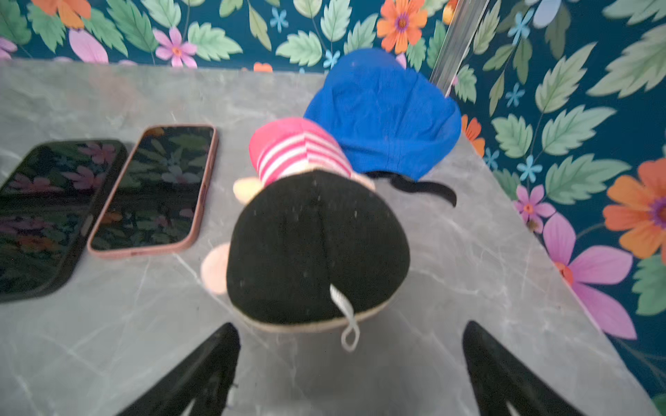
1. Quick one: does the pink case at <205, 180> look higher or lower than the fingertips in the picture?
Higher
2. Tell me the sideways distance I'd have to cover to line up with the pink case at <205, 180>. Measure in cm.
Left: 14 cm
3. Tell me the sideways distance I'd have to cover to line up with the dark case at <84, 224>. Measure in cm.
Left: 21 cm
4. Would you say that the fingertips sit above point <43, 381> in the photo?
Yes
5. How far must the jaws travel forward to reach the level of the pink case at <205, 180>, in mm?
~156 mm
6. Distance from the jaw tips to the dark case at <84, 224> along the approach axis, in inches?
~4 in
